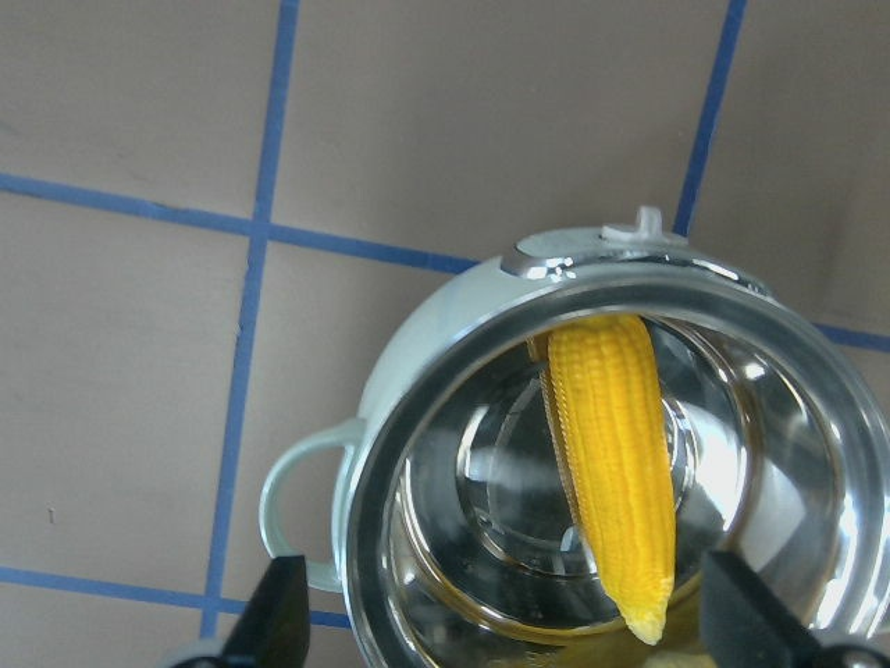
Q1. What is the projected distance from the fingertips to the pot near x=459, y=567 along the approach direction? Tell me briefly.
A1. Roughly 7 inches.

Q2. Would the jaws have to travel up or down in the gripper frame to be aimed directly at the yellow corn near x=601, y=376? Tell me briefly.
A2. You'd move up.

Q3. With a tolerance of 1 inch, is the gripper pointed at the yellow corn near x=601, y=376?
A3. No.

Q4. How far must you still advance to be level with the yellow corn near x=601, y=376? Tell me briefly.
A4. 5 inches or so.

